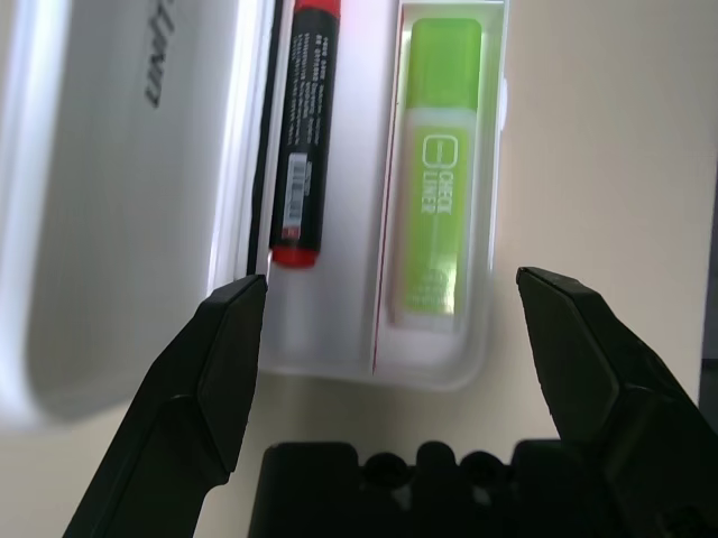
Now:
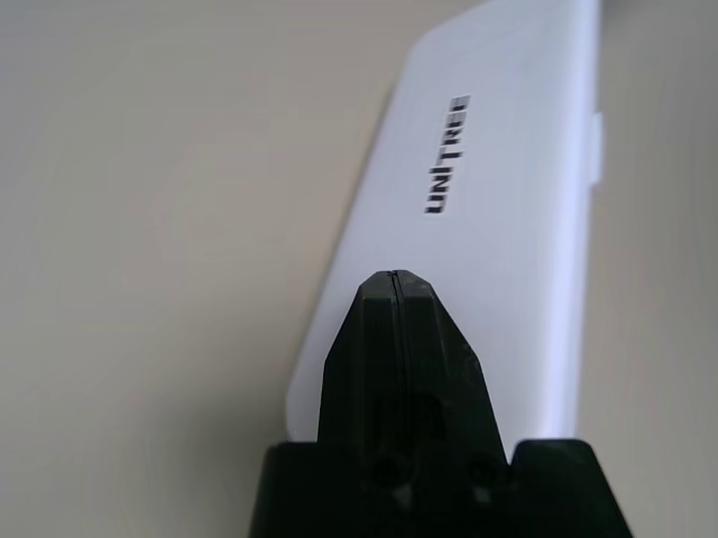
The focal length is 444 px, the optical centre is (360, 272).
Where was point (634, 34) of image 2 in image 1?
out of view
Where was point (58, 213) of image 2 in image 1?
out of view
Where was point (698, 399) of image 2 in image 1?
[640, 239]
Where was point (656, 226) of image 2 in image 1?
[611, 36]
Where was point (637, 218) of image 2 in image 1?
[588, 28]
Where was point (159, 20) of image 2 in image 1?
out of view
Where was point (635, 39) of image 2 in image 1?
out of view
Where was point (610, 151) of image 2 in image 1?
out of view
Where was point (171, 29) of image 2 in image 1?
out of view
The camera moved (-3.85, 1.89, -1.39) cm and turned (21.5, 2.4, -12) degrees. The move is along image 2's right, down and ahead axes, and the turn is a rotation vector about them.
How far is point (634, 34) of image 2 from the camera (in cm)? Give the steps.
Match in image 1: out of view, so can't triangulate
Estimated depth ≈ 26.8 cm
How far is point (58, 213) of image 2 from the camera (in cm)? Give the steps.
Match in image 1: out of view, so can't triangulate
Estimated depth ≈ 19.4 cm
